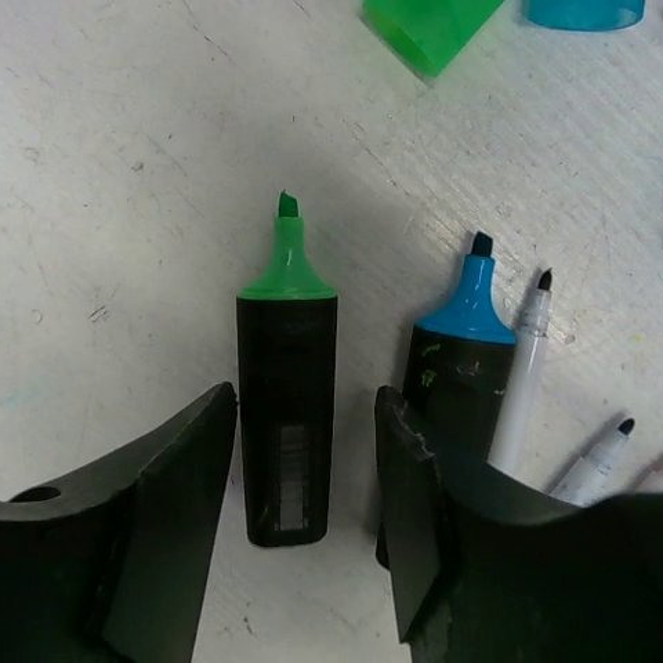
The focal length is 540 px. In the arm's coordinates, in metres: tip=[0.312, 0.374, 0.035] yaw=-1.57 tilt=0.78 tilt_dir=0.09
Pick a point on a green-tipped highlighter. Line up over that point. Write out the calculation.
Green-tipped highlighter: pixel (287, 311)
Going straight down, the gripper lands at: (303, 399)
Offset right in the image ≈ -0.003 m
Offset up in the image ≈ 0.025 m
Image right, in the arm's axes = (cos(yaw), sin(yaw)) = (cos(-1.57), sin(-1.57)) = (0.001, -1.000)
Image up, in the arm's axes = (-sin(yaw), cos(yaw)) = (1.000, 0.001)
Move = offset right × image right + offset up × image up = -0.003 × (0.001, -1.000) + 0.025 × (1.000, 0.001) = (0.025, 0.003) m
Target = tip + move = (0.312, 0.374) + (0.025, 0.003) = (0.337, 0.377) m
Distance to move = √(0.025² + 0.003²) = 0.025 m
Already lined up (within 0.02 m)? 0.025 ≥ 0.02, so no
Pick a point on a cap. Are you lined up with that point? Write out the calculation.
Cap: pixel (607, 20)
Going straight down, the gripper lands at: (303, 399)
Offset right in the image ≈ 0.075 m
Offset up in the image ≈ 0.097 m
Image right, in the arm's axes = (cos(yaw), sin(yaw)) = (cos(-1.57), sin(-1.57)) = (0.001, -1.000)
Image up, in the arm's axes = (-sin(yaw), cos(yaw)) = (1.000, 0.001)
Move = offset right × image right + offset up × image up = 0.075 × (0.001, -1.000) + 0.097 × (1.000, 0.001) = (0.097, -0.075) m
Target = tip + move = (0.312, 0.374) + (0.097, -0.075) = (0.409, 0.299) m
Distance to move = √(0.097² + (-0.075)²) = 0.123 m
Lined up (within 0.02 m)? 0.123 ≥ 0.02, so no
